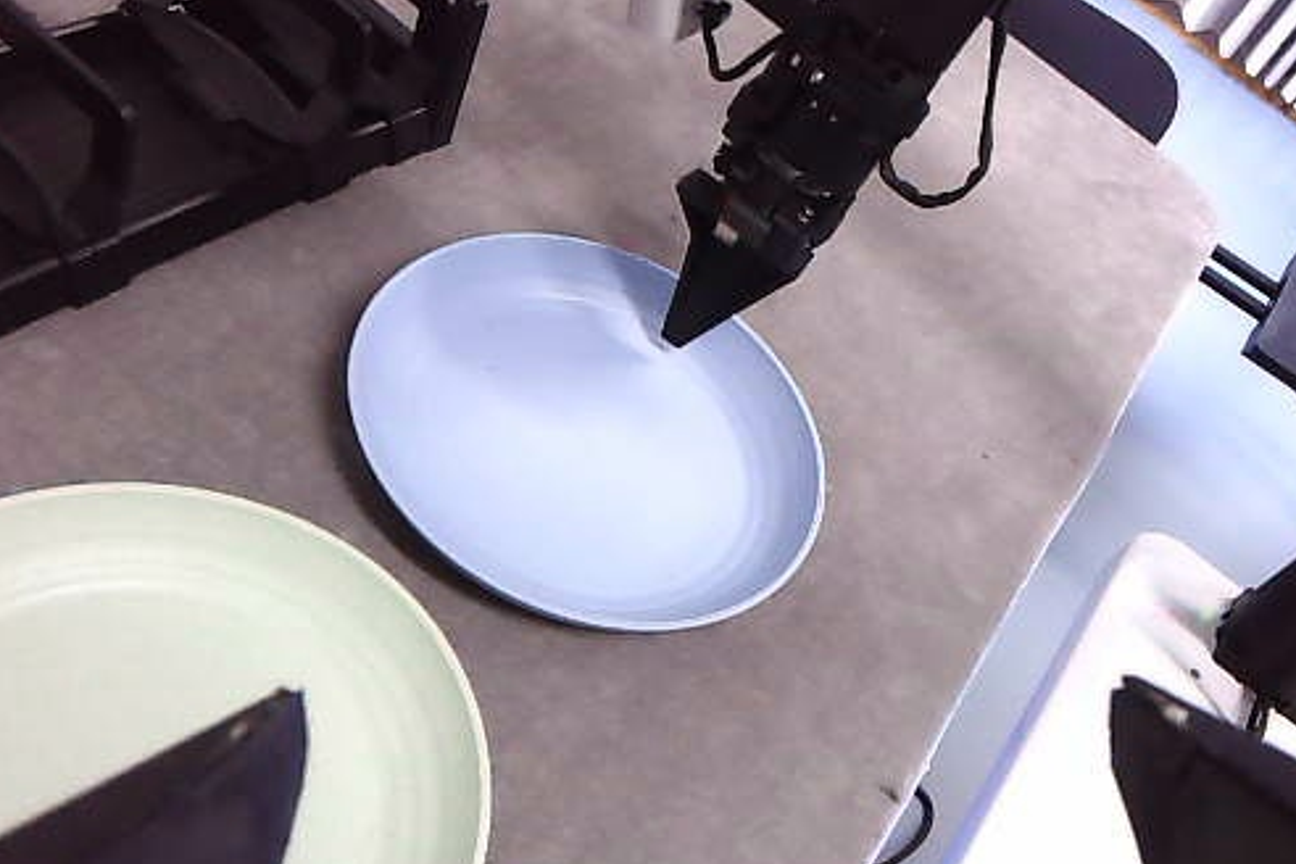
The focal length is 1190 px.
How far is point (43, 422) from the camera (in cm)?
41.0
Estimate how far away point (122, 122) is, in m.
0.406
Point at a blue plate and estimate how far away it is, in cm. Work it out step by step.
Location: (617, 478)
Opposite edges: (380, 293), (790, 575)
Size in pixels = sqrt((790 - 380)^2 + (575 - 293)^2) = 498 px
Actual size: about 20.0 cm
Distance = focal length * actual size / size in pixels = 1190 * 20.0 / 498 = 47.8 cm
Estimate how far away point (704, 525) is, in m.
0.498
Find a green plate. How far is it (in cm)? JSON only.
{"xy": [48, 636], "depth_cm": 36.0}
